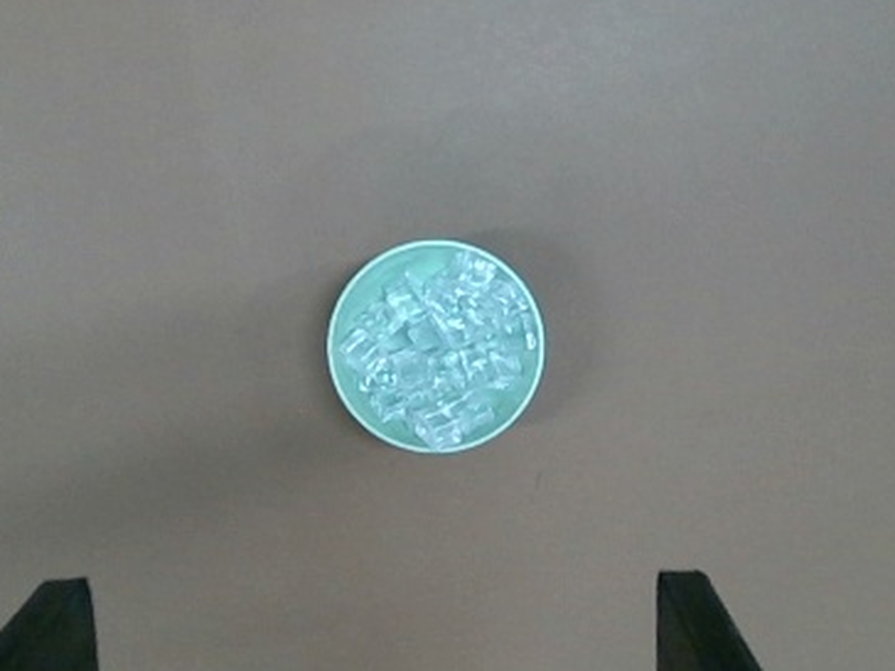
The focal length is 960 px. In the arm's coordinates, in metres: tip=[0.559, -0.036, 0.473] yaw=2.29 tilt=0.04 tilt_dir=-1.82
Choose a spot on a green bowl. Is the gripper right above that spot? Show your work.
Green bowl: at (421, 259)
Where the gripper would land: (431, 280)
Gap right in the picture ≈ -0.006 m
Gap up in the picture ≈ 0.013 m
Picture right, in the arm's axes = (cos(yaw), sin(yaw)) = (cos(2.29), sin(2.29)) = (-0.659, 0.752)
Picture up, in the arm's axes = (-sin(yaw), cos(yaw)) = (-0.752, -0.659)
Move = gap right · picture right + gap up · picture up = -0.006 · (-0.659, 0.752) + 0.013 · (-0.752, -0.659) = (-0.006, -0.013) m
New position = tip + move = (0.559, -0.036) + (-0.006, -0.013) = (0.553, -0.049) m
Length of the move = √((-0.006)² + (-0.013)²) = 0.014 m
Lined up (within 0.02 m)? 0.014 < 0.02, so yes
